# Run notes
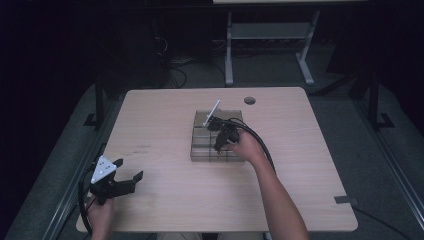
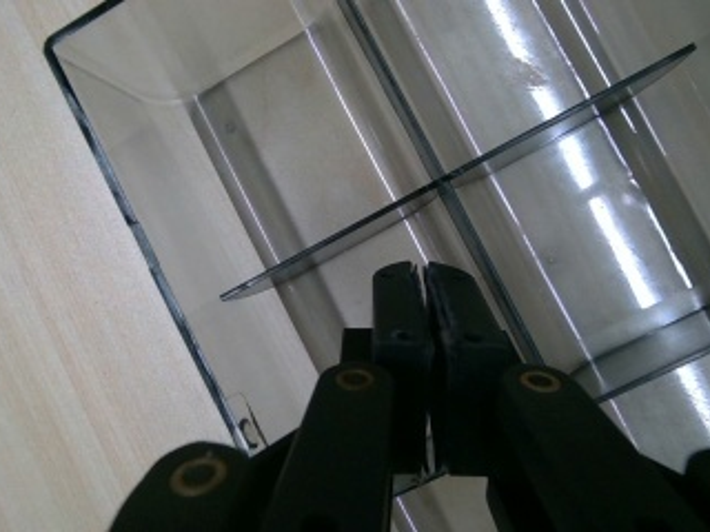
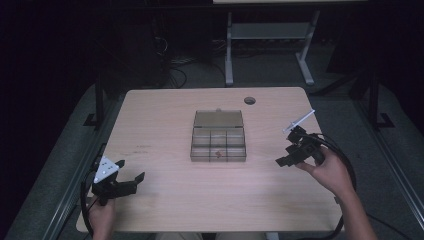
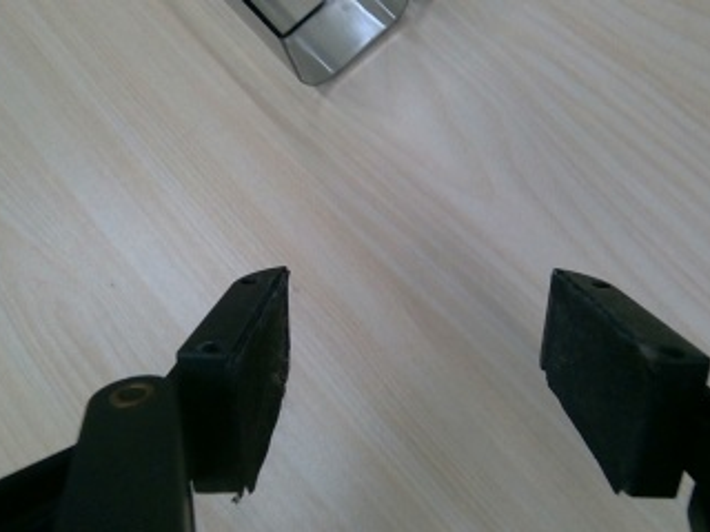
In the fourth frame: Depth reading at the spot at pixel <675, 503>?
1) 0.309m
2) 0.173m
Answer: 2
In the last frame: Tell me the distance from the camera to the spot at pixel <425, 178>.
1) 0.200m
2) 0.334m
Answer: 1
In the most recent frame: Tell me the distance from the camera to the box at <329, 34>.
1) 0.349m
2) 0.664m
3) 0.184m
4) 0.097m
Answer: 3
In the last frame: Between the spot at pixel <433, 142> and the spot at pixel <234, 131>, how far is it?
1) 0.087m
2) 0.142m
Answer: 1
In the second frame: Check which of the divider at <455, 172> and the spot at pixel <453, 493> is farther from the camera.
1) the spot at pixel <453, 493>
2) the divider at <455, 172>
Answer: 1
